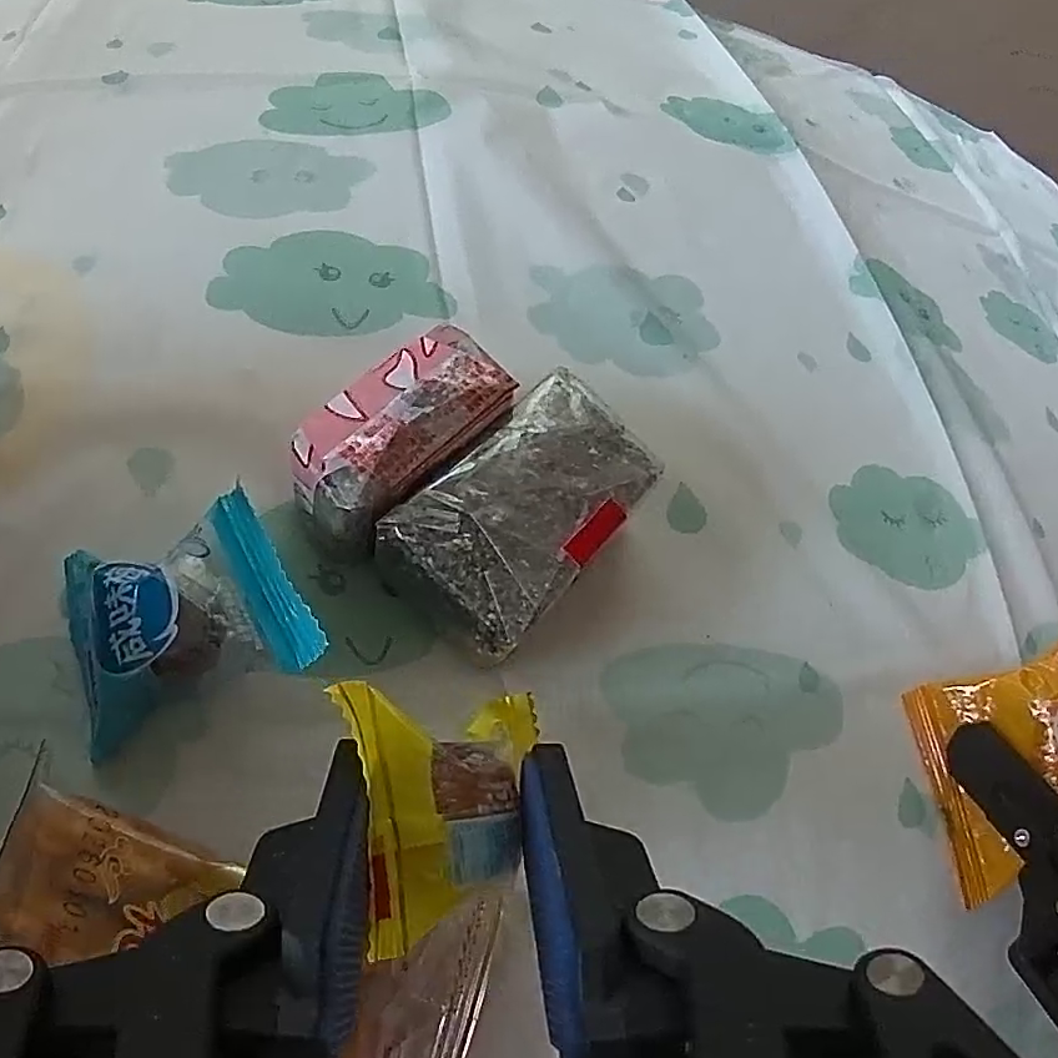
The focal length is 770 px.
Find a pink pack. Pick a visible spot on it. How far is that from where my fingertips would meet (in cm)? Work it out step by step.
Where the fingertips would meet: pixel (451, 772), depth ~ 13.1 cm
Pink pack: pixel (409, 411), depth ~ 15.5 cm
Ahead = object depth - fingertip depth = 15.5 - 13.1 = 2.4 cm
Right of the fingertips ~ -0.9 cm
Down from the fingertips ~ -6.8 cm
Straight-line distance = sqrt(ahead**2 + right**2 + down**2) = sqrt(2.4**2 + (-0.9)**2 + (-6.8)**2) = 7.3 cm
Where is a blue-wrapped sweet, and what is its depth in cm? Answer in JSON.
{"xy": [160, 610], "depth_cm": 13.2}
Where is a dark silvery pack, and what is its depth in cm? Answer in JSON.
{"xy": [522, 510], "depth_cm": 15.6}
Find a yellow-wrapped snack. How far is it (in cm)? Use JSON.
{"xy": [409, 760], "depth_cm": 10.8}
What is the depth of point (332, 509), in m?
0.150
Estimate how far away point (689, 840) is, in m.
0.162
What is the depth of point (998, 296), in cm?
30.4
